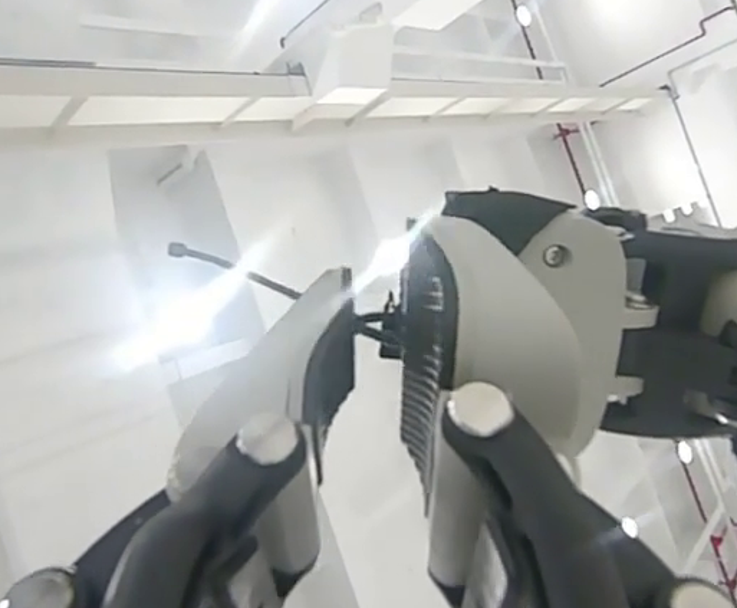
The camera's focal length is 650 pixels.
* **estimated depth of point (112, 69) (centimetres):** 419.9
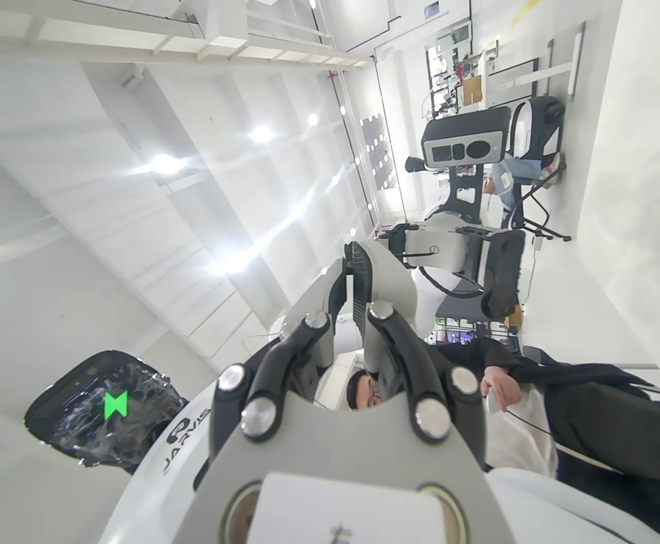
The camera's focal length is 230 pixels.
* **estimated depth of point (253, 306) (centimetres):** 448.7
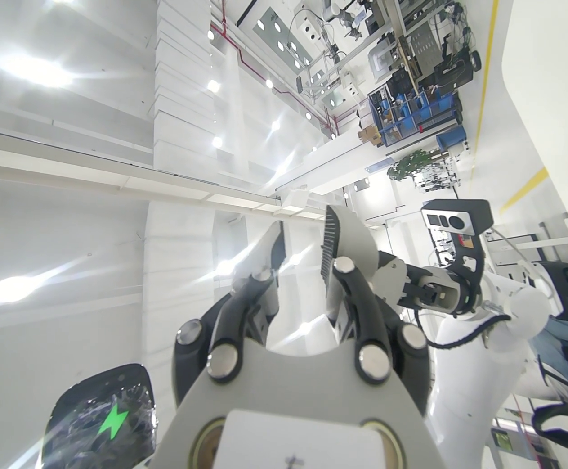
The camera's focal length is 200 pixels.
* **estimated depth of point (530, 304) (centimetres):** 23.3
